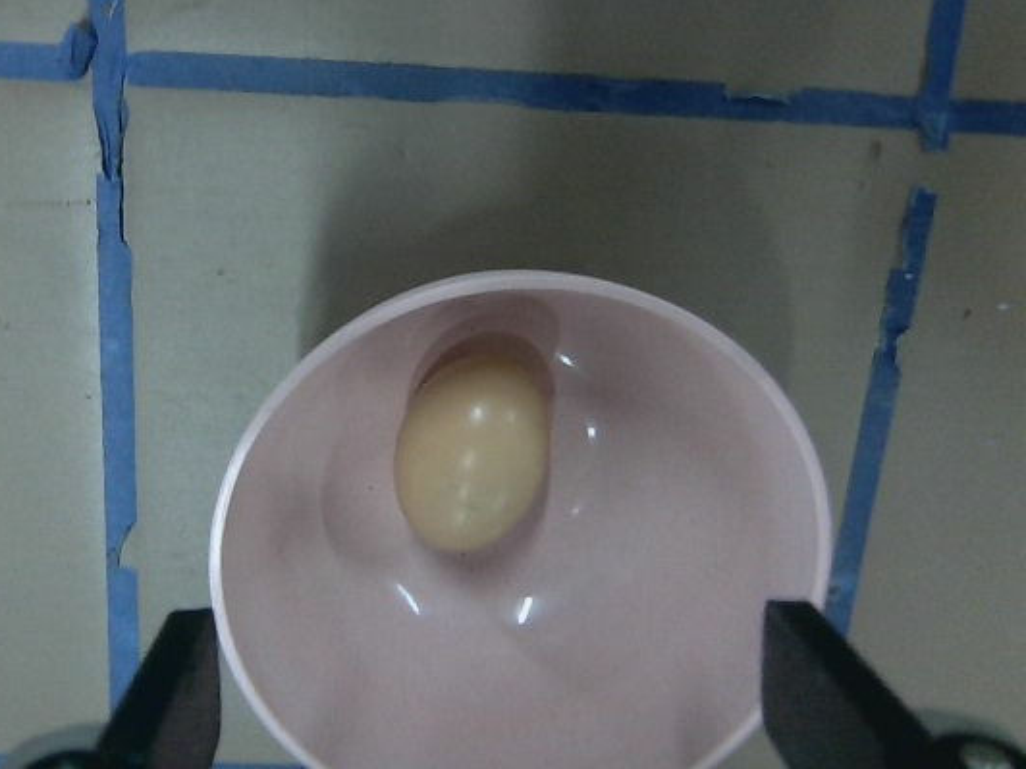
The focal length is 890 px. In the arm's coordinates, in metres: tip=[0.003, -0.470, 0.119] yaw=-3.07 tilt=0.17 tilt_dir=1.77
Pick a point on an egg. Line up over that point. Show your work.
Egg: pixel (475, 430)
Going straight down, the gripper lands at: (451, 431)
Error right in the picture ≈ 0.006 m
Error up in the picture ≈ 0.001 m
Picture right, in the arm's axes = (cos(yaw), sin(yaw)) = (cos(-3.07), sin(-3.07)) = (-0.997, -0.072)
Picture up, in the arm's axes = (-sin(yaw), cos(yaw)) = (0.072, -0.997)
Move = error right × picture right + error up × picture up = 0.006 × (-0.997, -0.072) + 0.001 × (0.072, -0.997) = (-0.006, -0.001) m
Target = tip + move = (0.003, -0.470) + (-0.006, -0.001) = (-0.003, -0.471) m
Length of the move = √((-0.006)² + (-0.001)²) = 0.006 m
Lined up before the move (within 0.02 m)? 0.006 < 0.02, so yes
